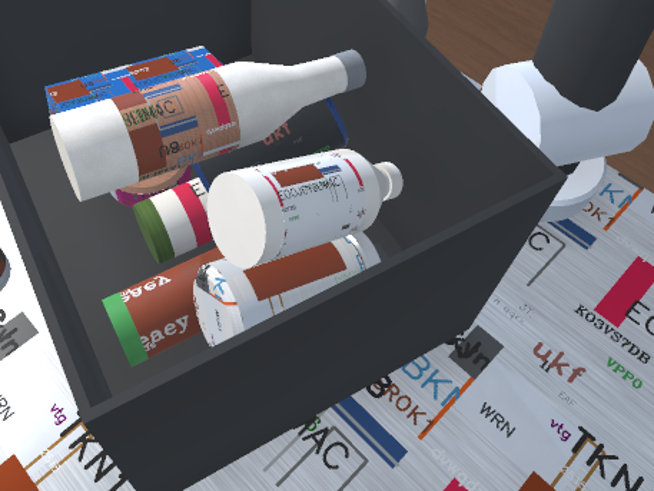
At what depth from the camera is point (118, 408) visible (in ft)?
0.98

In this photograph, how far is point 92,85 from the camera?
1.813 feet

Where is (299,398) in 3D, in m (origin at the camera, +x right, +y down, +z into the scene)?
(-0.020, 0.107, 0.461)

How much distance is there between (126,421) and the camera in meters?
0.32

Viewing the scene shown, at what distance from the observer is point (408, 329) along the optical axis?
1.551 feet

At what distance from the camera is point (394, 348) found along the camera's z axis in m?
0.49

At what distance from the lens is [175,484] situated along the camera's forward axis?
46.4cm

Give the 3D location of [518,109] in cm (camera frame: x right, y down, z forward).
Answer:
(16.5, -11.9, 56.8)

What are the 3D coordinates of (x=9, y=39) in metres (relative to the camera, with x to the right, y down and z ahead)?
(-0.288, -0.187, 0.543)

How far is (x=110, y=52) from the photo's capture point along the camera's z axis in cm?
61.7

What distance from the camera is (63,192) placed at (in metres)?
0.61

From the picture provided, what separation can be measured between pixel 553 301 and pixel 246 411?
0.32 meters

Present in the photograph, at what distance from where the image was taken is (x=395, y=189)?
50.7 cm

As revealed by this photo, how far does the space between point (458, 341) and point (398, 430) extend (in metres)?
0.10

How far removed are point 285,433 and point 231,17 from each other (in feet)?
1.41
